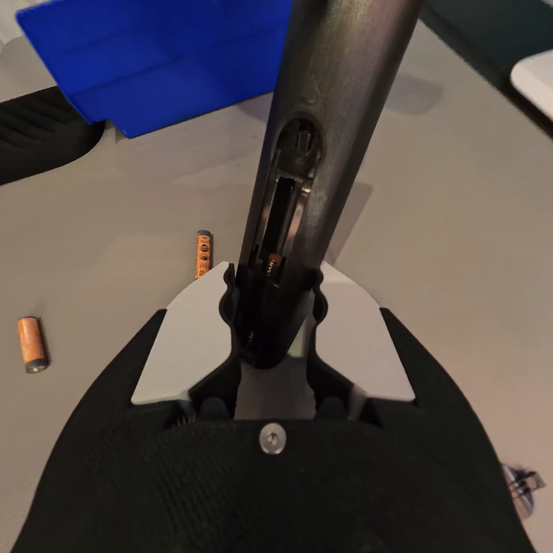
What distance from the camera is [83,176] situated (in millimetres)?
239

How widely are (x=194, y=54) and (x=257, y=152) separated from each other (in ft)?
0.31

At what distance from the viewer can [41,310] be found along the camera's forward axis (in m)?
0.18

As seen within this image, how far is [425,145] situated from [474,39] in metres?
0.16

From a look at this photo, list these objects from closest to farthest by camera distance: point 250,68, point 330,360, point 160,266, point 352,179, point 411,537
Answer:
point 411,537, point 330,360, point 352,179, point 160,266, point 250,68

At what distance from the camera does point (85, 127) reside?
0.812ft

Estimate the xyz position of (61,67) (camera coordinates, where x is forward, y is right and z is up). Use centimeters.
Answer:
(18.3, -16.9, 16.5)

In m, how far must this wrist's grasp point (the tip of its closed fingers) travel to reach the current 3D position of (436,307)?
0.11

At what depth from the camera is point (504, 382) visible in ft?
0.42

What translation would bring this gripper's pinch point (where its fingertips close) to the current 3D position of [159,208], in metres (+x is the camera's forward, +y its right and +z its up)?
(0.064, -0.104, 0.054)

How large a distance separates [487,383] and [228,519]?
15.5 centimetres

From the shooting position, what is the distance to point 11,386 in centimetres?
16.2

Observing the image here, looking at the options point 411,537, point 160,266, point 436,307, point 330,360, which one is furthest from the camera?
point 160,266

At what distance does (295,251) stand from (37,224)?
26.6cm

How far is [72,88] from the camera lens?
0.646ft

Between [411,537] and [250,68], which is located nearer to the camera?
[411,537]

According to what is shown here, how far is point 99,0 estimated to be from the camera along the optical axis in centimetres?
15.8

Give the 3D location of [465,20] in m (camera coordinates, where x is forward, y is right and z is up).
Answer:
(0.253, 0.206, 0.278)

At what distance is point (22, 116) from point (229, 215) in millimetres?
290

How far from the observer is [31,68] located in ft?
1.13

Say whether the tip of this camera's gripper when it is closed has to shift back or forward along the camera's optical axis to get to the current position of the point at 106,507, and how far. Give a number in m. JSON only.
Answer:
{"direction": "back", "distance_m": 0.104}

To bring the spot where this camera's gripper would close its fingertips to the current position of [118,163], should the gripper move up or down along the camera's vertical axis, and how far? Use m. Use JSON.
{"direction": "up", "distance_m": 0.111}

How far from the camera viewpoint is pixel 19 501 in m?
0.14

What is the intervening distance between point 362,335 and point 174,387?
6.1 centimetres

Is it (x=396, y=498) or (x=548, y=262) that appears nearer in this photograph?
(x=396, y=498)

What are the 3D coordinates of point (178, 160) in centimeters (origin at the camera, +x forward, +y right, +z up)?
(23.0, -9.7, 11.5)

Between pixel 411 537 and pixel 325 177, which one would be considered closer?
pixel 411 537
